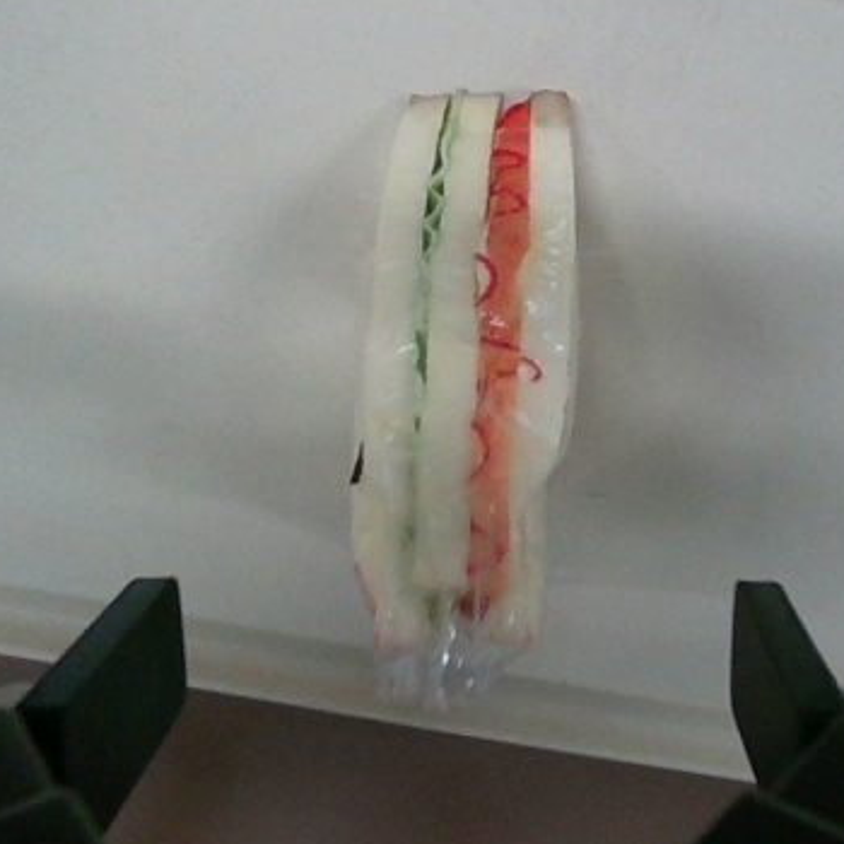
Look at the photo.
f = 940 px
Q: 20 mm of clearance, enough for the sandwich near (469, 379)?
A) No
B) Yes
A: A
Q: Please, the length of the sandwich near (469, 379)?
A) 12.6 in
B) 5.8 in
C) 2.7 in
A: B
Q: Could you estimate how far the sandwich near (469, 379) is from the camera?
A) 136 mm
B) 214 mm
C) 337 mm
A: B
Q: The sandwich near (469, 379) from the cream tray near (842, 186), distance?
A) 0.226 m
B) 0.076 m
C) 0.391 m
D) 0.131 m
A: D
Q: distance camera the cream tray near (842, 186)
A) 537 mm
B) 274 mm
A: B
